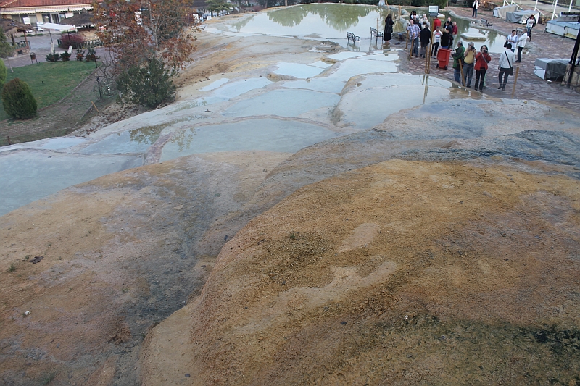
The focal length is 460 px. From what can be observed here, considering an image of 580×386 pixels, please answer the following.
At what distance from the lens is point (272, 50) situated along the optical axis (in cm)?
2123

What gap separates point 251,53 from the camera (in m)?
21.0

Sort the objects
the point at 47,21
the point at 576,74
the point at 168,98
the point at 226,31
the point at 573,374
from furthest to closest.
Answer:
the point at 47,21 > the point at 226,31 > the point at 168,98 > the point at 576,74 > the point at 573,374

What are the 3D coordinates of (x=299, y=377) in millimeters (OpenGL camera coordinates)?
(65, -1321, -3252)

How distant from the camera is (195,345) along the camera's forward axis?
3.83 m

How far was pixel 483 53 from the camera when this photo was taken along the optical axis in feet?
41.4

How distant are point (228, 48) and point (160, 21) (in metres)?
3.67

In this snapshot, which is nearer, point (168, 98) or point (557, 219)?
point (557, 219)

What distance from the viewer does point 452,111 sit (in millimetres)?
10461

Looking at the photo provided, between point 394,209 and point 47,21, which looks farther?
point 47,21

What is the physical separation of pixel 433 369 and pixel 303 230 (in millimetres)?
2211

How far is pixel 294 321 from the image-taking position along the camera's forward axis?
3730 millimetres

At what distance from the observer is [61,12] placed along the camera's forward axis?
4569 cm

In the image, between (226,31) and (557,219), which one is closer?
(557,219)

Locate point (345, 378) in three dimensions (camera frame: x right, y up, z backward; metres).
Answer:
(0.39, -1.29, -3.16)

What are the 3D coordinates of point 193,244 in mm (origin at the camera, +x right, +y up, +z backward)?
(-1336, -711, -6285)

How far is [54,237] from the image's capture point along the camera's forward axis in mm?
6508

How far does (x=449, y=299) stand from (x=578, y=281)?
3.89ft

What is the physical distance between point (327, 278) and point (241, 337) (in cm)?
97

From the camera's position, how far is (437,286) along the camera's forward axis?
394 cm

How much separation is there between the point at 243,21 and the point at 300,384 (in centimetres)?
3486

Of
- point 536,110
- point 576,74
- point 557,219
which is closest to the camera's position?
point 557,219

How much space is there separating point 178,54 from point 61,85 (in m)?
6.42
